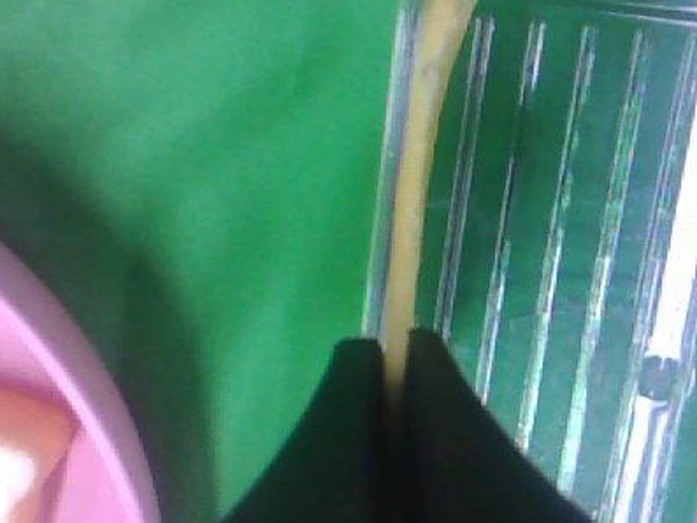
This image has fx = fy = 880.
- Find which of the surface at x=450, y=401 and the surface at x=683, y=88 lies farther from the camera.
= surface at x=683, y=88
- Compute the depth of the surface at x=511, y=520 in camera coordinates. I need it in mm. Leave out the unit.
= 76
- Give the depth of the surface at x=597, y=114 relative to the camera. I need it in mm. Leave out the unit.
= 186
- how far away is the surface at x=373, y=74 from the camera in this shot
I need it in mm. Leave out the unit.
= 186
- Distance of the surface at x=506, y=158 from the lens? I need it in mm. Leave out the unit.
= 190
- How far would I have to move to get from the surface at x=597, y=114 to the surface at x=373, y=74 in a straight line? I need it in mm. Leave out the unit.
= 49
- What's the z-distance of the surface at x=20, y=446 from the camera? I need it in mm. Leave out the unit.
= 194
